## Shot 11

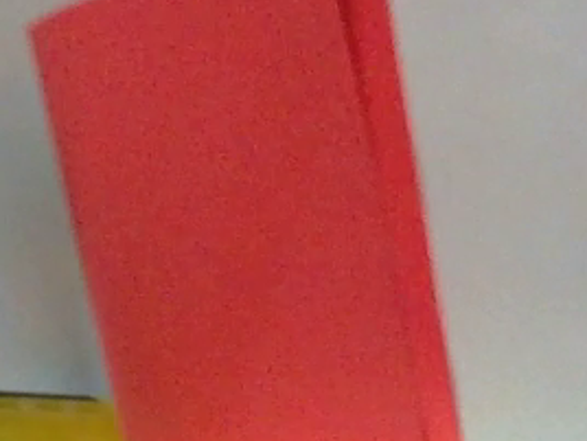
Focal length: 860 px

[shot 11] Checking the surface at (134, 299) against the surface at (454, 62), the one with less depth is the surface at (454, 62).
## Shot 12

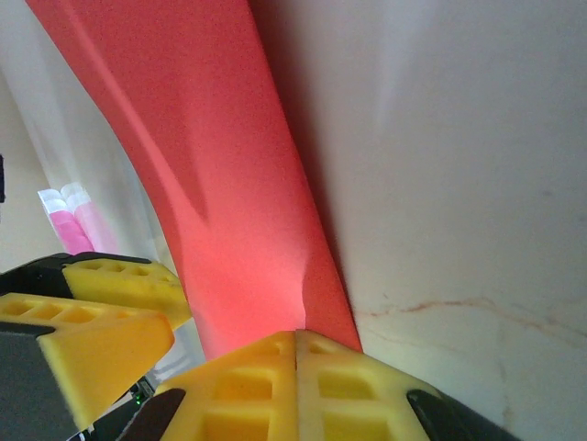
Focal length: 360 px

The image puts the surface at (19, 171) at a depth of 22 inches.
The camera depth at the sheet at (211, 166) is 4 inches.
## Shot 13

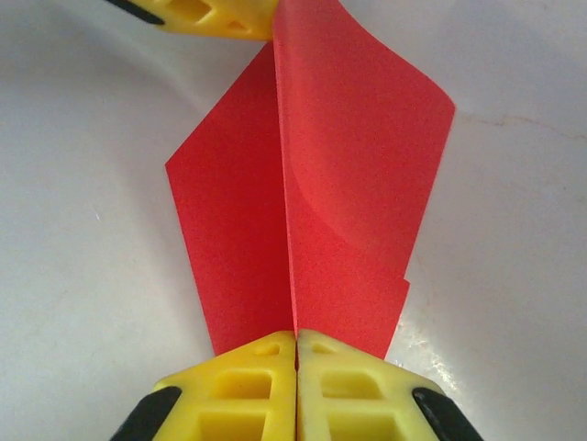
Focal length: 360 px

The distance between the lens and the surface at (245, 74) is 6 inches.
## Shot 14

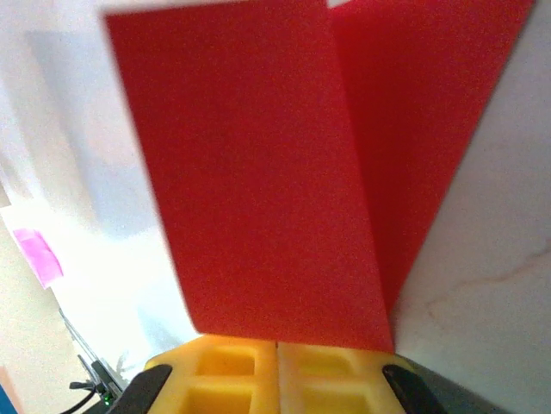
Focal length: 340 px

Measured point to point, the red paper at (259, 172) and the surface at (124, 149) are 4 inches apart.
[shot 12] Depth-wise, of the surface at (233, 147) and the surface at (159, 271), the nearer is the surface at (233, 147).
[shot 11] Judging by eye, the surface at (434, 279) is 6 inches from the camera.
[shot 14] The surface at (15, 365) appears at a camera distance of 24 inches.
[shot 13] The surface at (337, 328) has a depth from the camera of 5 inches.
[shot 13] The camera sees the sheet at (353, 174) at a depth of 6 inches.
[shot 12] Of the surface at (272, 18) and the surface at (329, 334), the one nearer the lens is the surface at (272, 18).
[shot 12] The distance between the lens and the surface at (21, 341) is 4 inches.
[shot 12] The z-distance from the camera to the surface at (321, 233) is 3 inches.
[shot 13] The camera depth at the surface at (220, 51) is 7 inches.
